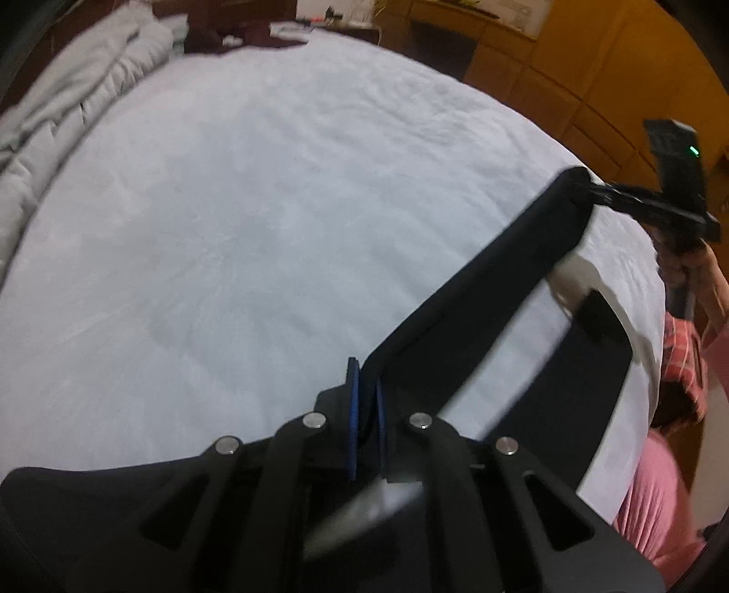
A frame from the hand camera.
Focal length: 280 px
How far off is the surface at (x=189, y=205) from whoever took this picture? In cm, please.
Around 28.1 centimeters

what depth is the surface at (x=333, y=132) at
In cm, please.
Around 37.7 centimeters

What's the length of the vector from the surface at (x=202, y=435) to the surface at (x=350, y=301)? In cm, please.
Around 17.1 centimeters

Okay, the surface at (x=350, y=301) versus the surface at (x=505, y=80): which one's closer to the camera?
The surface at (x=350, y=301)

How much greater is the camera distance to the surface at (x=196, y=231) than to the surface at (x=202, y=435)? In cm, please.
Around 8.9 centimeters

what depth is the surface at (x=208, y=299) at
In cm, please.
Around 23.2 centimeters

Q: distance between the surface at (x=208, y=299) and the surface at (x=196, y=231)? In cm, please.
Around 9.2 centimeters

